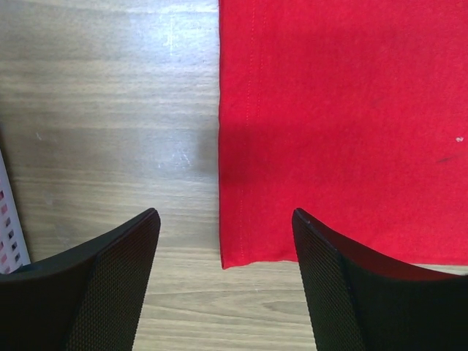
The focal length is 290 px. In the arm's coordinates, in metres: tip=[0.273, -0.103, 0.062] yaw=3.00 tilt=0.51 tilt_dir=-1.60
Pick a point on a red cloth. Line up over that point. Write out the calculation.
Red cloth: at (344, 109)
Spot straight below the gripper: (232, 175)
Offset right in the image ≈ 0.068 m
Offset up in the image ≈ 0.045 m
Image right, in the arm's axes = (cos(yaw), sin(yaw)) = (cos(3.00), sin(3.00)) = (-0.990, 0.141)
Image up, in the arm's axes = (-sin(yaw), cos(yaw)) = (-0.141, -0.990)
Move = offset right × image right + offset up × image up = 0.068 × (-0.990, 0.141) + 0.045 × (-0.141, -0.990) = (-0.074, -0.035) m
Target = tip + move = (0.273, -0.103) + (-0.074, -0.035) = (0.199, -0.138) m
Distance to move = √((-0.074)² + (-0.035)²) = 0.082 m
Lined up to begin with (within 0.02 m)? 0.082 ≥ 0.02, so no
